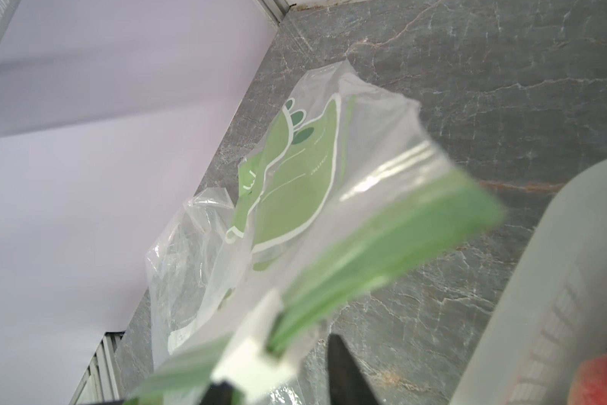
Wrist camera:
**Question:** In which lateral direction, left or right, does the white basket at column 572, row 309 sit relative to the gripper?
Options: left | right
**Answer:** right

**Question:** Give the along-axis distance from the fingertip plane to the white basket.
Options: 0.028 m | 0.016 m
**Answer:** 0.028 m

